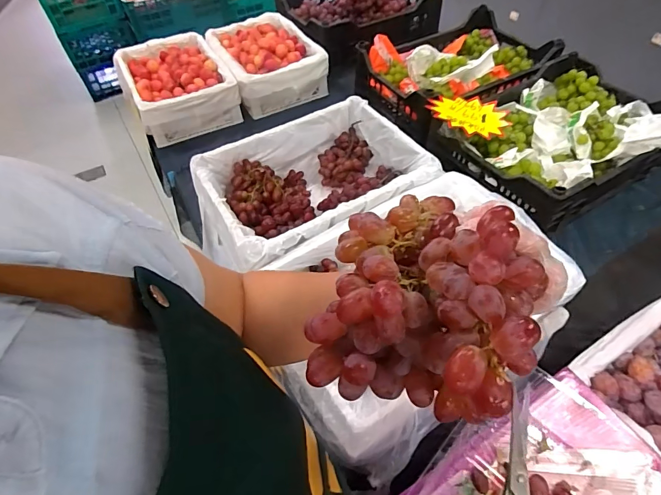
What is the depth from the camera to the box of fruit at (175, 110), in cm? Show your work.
Opposite edges: (128, 102), (229, 70)
True span across the view ≈ 33.2 cm
Span in the image = √((229 − 128)² + (102 − 70)²) = 106 px
Focal length ≈ 390 px
Distance from the camera = focal length × true span ÷ span in the image = 390 × 33.2 ÷ 106 = 122.2 cm
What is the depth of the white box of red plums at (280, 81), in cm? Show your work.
Opposite edges: (206, 33), (327, 95)
True span across the view ≈ 44.2 cm
Span in the image = √((327 − 206)² + (95 − 33)²) = 136 px
Distance from the camera = focal length × true span ÷ span in the image = 390 × 44.2 ÷ 136 = 126.8 cm
